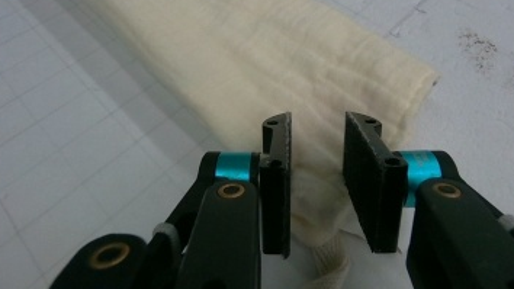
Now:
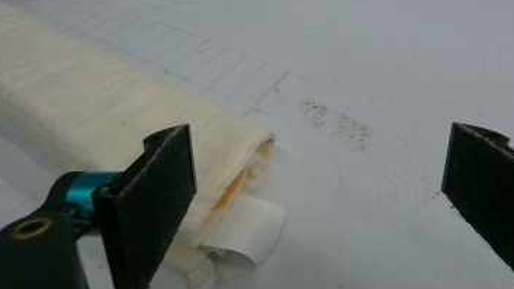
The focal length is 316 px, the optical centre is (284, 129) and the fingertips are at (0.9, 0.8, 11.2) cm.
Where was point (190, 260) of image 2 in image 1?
[317, 236]
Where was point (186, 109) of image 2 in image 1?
[312, 28]
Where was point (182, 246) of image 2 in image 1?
[308, 221]
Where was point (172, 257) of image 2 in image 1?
[296, 230]
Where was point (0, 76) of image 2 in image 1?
out of view
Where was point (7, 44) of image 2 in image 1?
out of view
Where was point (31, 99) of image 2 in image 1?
out of view
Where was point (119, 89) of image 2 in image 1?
out of view
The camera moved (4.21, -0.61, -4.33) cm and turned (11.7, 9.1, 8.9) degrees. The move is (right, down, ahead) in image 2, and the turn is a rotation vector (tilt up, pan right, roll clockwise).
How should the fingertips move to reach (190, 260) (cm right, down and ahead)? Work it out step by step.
Same point in image 1: (317, 236)
Lens distortion: small
With the camera's turn undone = (317, 236) rotated by (-11.7, -9.1, -8.9) degrees = (290, 310)
Disparity in x = 290 - 190 = 100 px
Pixels from centre = 290 - 284 = 6 px
Depth = (focal length * move right - pixels from centre * move ahead) / disparity = (316 * 4.21 - 6 * (-4.33)) / 100 = (1330.36 - (-25.98)) / 100 = 1356.34 / 100 = 13.6 cm
Right of the camera = (x - centre x) * depth / focal length = (190 - 284) * 13.6 / 316 = -4.0 cm
Down from the camera = (y - centre y) * depth / focal length = (260 - 129) * 13.6 / 316 = 5.6 cm
From the fingertips = (right, down, depth) - fingertips = (-4.0, 5.6, 13.6) - (0.9, 0.8, 11.2) = (-4.9, 4.8, 2.4) cm
Between the fingers? no
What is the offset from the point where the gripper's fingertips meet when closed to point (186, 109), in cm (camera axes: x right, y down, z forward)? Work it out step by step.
Same point in image 1: (312, 28)
Lens distortion: small
With the camera's turn undone = (312, 28) rotated by (-11.7, -9.1, -8.9) degrees = (251, 96)
Disparity in x = 251 - 186 = 65 px
Pixels from centre = 251 - 284 = -33 px
Depth = (focal length * move right - pixels from centre * move ahead) / disparity = (316 * 4.21 - (-33) * (-4.33)) / 65 = (1330.36 - 142.89) / 65 = 1187.47 / 65 = 18.3 cm
Right of the camera = (x - centre x) * depth / focal length = (186 - 284) * 18.3 / 316 = -5.7 cm
Down from the camera = (y - centre y) * depth / focal length = (109 - 129) * 18.3 / 316 = -1.2 cm
From the fingertips = (right, down, depth) - fingertips = (-5.7, -1.2, 18.3) - (0.9, 0.8, 11.2) = (-6.6, -2.0, 7.1) cm
Between the fingers? no
